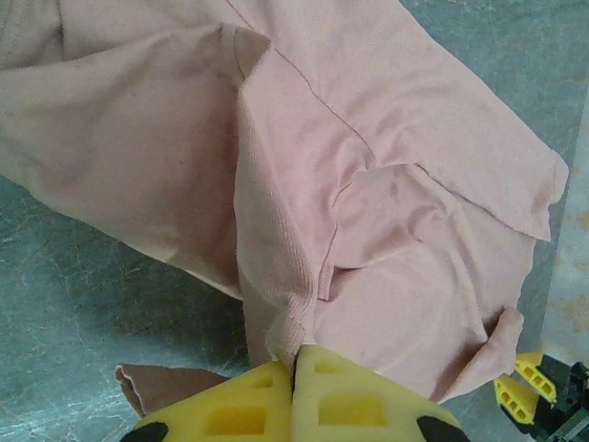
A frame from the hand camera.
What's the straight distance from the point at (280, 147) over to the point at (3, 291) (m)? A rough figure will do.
0.17
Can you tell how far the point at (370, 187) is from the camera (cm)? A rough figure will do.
33
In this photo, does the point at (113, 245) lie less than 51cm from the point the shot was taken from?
Yes.
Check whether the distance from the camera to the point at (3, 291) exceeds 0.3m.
No.
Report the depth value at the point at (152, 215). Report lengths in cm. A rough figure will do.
20
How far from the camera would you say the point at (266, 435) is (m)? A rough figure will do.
0.06
